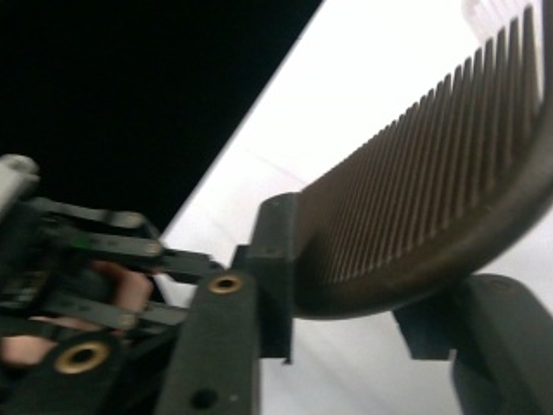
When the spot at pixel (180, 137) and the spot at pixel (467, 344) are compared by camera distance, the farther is the spot at pixel (180, 137).
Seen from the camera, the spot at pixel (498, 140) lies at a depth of 6.2 cm.
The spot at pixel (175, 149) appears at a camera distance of 117.9 cm.
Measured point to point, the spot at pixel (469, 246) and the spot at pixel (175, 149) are 118.4 cm apart.
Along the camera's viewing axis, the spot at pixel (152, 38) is 103.7 cm out.
